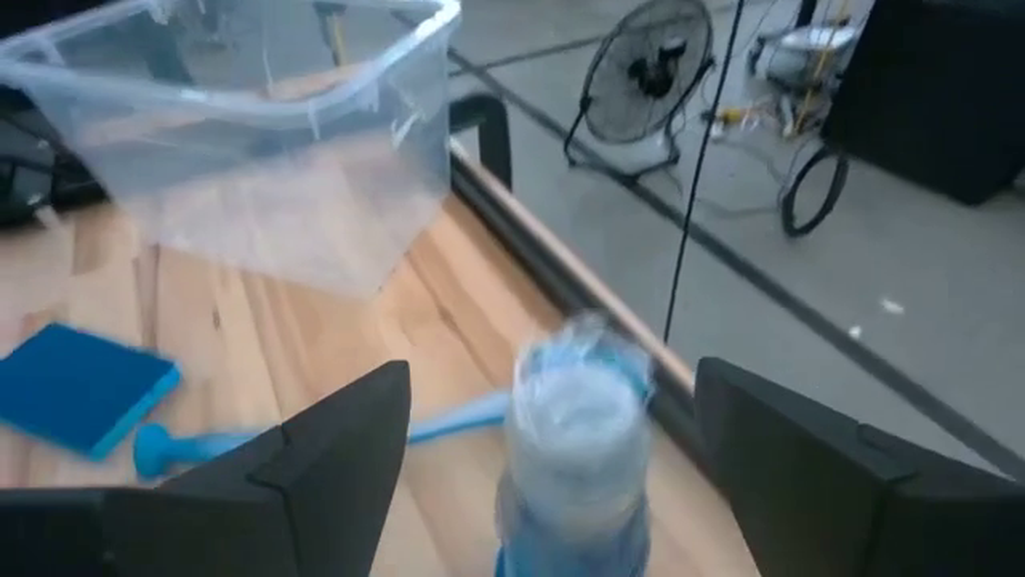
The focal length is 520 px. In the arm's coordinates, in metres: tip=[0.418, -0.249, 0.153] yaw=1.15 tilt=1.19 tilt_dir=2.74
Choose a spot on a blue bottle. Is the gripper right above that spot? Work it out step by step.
Blue bottle: at (578, 441)
Going straight down, the gripper lands at: (558, 379)
Gap right in the image ≈ 0.003 m
Gap up in the image ≈ -0.015 m
Image right, in the arm's axes = (cos(yaw), sin(yaw)) = (cos(1.15), sin(1.15)) = (0.408, 0.913)
Image up, in the arm's axes = (-sin(yaw), cos(yaw)) = (-0.913, 0.408)
Move = gap right × image right + gap up × image up = 0.003 × (0.408, 0.913) + (-0.015) × (-0.913, 0.408) = (0.015, -0.003) m
Goal = tip + move = (0.418, -0.249) + (0.015, -0.003) = (0.433, -0.252) m
Length of the move = √(0.015² + (-0.003)²) = 0.015 m
Lined up (within 0.02 m)? 0.015 < 0.02, so yes
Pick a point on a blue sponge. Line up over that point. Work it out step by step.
Blue sponge: at (80, 385)
Going straight down, the gripper lands at: (558, 379)
Gap right in the image ≈ -0.266 m
Gap up in the image ≈ 0.114 m
Image right, in the arm's axes = (cos(yaw), sin(yaw)) = (cos(1.15), sin(1.15)) = (0.408, 0.913)
Image up, in the arm's axes = (-sin(yaw), cos(yaw)) = (-0.913, 0.408)
Move = gap right × image right + gap up × image up = -0.266 × (0.408, 0.913) + 0.114 × (-0.913, 0.408) = (-0.213, -0.196) m
Goal = tip + move = (0.418, -0.249) + (-0.213, -0.196) = (0.205, -0.445) m
Length of the move = √((-0.213)² + (-0.196)²) = 0.289 m
Lined up before moving (within 0.02 m)? 0.289 ≥ 0.02, so no
